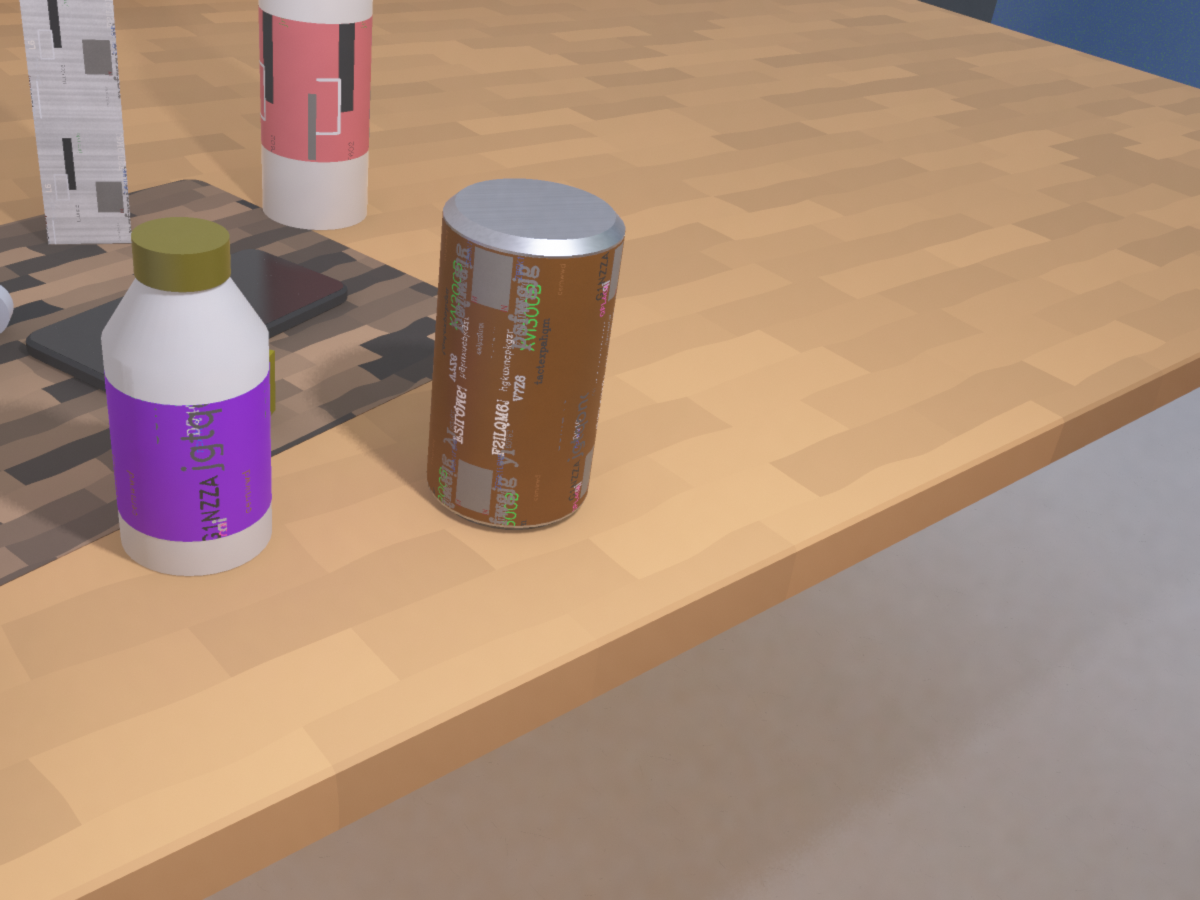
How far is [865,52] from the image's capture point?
49.32 inches

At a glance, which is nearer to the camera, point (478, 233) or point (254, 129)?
point (478, 233)

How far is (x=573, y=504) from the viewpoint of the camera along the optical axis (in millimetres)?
487

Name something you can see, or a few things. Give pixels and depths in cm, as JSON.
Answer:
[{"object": "can", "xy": [520, 349], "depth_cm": 43.6}]

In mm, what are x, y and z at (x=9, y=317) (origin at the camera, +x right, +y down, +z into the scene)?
(-264, -59, 552)

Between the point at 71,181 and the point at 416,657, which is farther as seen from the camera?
the point at 71,181

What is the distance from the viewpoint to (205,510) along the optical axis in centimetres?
42.2

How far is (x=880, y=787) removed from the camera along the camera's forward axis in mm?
1471

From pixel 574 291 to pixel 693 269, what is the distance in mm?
306

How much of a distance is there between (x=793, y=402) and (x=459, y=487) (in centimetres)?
19.9

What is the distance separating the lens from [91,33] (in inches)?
23.43

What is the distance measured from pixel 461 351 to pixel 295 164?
0.959ft

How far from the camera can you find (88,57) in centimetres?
60.0

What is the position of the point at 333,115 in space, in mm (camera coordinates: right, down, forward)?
(-145, -182, 671)

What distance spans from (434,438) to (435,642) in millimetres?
90

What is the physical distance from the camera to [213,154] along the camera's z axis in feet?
2.572

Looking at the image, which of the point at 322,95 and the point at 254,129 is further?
the point at 254,129

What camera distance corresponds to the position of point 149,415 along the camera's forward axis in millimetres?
400
